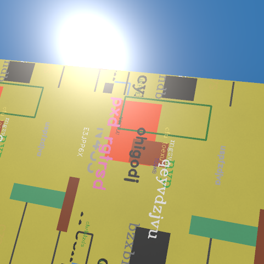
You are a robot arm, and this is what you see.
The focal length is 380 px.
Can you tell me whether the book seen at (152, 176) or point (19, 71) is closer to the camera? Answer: That's the book seen at (152, 176).
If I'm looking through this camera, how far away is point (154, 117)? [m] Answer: Approximately 0.206 m.
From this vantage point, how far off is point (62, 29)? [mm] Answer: Roughly 263 mm.
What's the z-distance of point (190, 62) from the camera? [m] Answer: I'd say 0.232 m.
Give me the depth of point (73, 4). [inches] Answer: Roughly 10.5 in from the viewpoint.
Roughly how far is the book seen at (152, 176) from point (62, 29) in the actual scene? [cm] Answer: About 12.8 cm apart.
